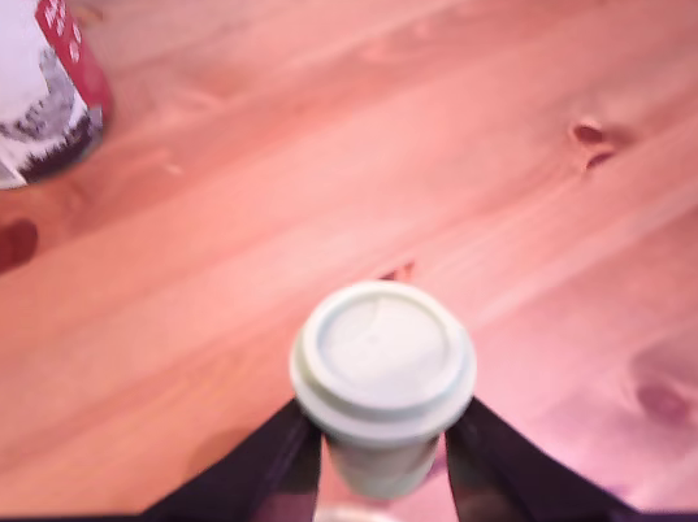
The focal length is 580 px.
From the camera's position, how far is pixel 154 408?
264 mm

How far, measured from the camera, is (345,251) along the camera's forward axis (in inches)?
11.75

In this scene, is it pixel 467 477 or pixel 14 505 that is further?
pixel 14 505

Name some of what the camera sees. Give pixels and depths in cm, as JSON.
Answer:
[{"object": "pale grey-green coffee capsule", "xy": [382, 383], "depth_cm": 9.6}]

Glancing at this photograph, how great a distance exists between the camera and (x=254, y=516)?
0.254 ft

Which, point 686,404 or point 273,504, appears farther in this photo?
point 686,404

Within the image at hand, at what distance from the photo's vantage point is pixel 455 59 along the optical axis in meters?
0.356

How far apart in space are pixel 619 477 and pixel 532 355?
0.202ft

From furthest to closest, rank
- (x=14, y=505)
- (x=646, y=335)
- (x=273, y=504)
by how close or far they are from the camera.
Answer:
(x=646, y=335) > (x=14, y=505) > (x=273, y=504)

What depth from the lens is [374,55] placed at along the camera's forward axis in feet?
1.175

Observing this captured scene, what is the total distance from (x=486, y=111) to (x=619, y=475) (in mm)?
203

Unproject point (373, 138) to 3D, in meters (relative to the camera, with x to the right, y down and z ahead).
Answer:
(0.014, -0.069, 0.330)

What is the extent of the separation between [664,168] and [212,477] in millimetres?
312

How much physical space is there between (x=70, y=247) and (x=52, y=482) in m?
0.114

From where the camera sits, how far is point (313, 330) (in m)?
0.104

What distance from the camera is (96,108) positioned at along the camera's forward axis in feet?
1.057

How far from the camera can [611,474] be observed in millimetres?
249

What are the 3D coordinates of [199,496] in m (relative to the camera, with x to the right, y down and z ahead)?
(-0.021, 0.033, 0.082)
